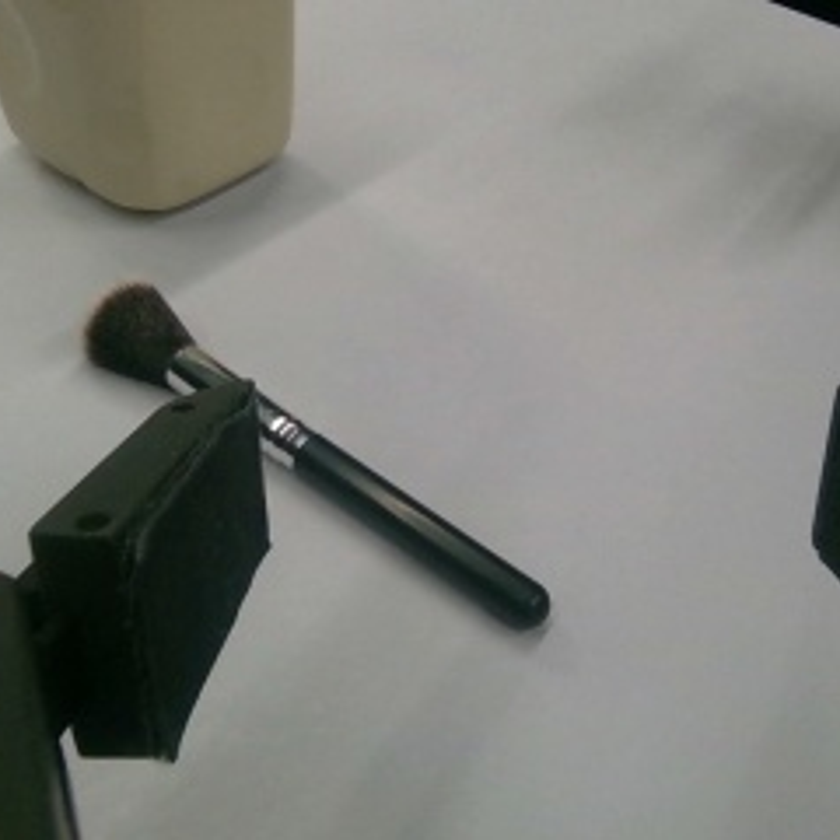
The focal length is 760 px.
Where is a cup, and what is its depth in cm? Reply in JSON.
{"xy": [145, 89], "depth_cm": 22.5}
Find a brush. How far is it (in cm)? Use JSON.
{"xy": [327, 470], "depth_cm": 19.6}
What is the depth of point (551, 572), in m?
0.200
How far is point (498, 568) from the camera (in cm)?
18.5
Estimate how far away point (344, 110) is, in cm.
33.6
